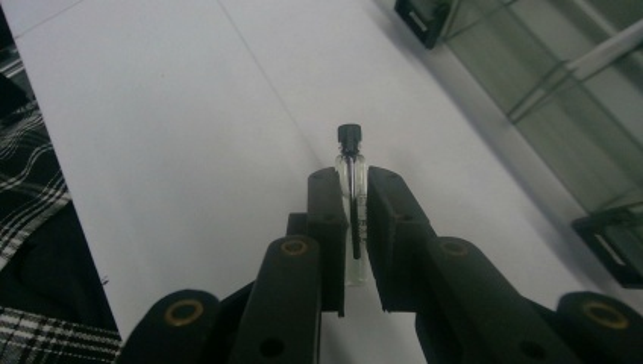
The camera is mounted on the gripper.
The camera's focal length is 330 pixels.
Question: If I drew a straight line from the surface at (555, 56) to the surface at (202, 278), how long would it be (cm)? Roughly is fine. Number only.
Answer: 15

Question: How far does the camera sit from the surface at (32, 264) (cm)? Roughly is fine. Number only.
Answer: 18

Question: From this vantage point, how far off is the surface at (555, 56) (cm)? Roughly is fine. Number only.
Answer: 10

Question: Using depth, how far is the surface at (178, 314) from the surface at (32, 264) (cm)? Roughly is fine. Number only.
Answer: 18

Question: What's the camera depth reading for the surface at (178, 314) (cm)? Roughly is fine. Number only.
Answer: 6

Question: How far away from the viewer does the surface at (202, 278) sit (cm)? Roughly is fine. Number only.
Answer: 14

